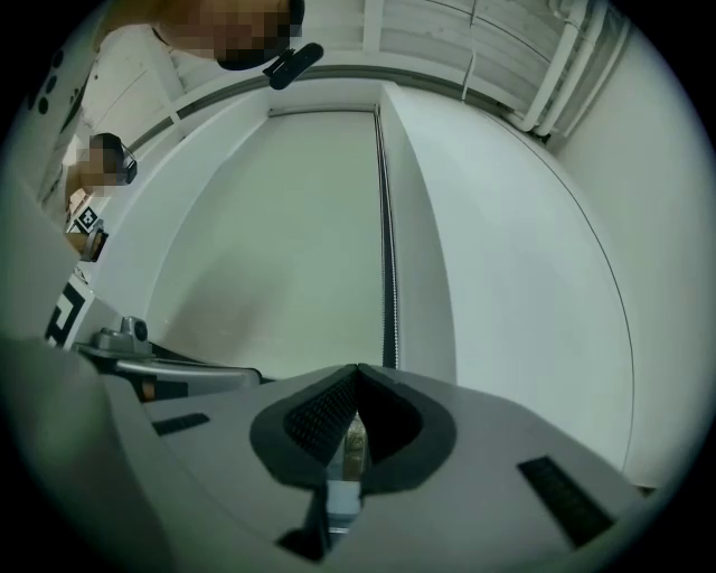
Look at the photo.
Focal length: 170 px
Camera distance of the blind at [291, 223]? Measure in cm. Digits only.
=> 45
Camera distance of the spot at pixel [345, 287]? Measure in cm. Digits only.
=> 39
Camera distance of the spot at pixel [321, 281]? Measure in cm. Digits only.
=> 39
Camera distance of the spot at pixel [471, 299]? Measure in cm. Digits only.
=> 17
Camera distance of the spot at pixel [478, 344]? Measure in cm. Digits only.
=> 15
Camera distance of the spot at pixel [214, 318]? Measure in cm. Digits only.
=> 34
